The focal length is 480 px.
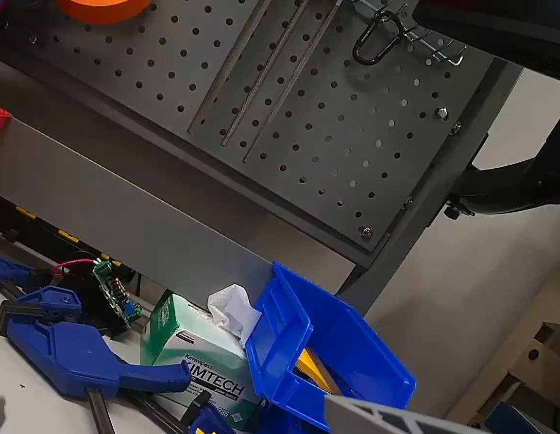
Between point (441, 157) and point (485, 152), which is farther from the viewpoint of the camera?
point (485, 152)

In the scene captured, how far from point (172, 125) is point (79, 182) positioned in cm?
11.7

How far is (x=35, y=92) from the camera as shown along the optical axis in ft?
1.695

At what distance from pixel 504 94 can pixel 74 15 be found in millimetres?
460

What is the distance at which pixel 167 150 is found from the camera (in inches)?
20.12

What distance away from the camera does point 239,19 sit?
0.502m

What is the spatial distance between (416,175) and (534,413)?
1.441 ft

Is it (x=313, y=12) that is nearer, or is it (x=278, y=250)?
(x=313, y=12)

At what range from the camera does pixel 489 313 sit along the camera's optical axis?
29.40 inches

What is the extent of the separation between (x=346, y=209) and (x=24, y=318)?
360mm

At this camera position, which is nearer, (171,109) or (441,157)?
(171,109)

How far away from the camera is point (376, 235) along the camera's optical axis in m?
0.566

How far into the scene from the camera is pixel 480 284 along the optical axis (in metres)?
0.738

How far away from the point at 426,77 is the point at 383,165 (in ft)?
0.341

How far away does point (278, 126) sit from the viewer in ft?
1.729

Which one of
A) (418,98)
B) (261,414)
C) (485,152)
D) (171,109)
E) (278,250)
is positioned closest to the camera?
(261,414)

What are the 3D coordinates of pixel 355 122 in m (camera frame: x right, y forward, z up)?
(0.083, 0.540, 0.102)

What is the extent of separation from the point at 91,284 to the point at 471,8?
40.4 centimetres

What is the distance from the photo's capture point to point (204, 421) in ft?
1.289

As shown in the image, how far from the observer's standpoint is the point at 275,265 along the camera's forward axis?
0.512m

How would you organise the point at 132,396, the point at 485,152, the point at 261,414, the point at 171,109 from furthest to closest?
the point at 485,152 > the point at 171,109 > the point at 261,414 > the point at 132,396

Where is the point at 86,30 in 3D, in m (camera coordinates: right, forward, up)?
(-0.196, 0.476, 0.201)

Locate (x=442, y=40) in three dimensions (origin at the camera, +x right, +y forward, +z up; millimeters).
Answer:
(176, 541, 190)
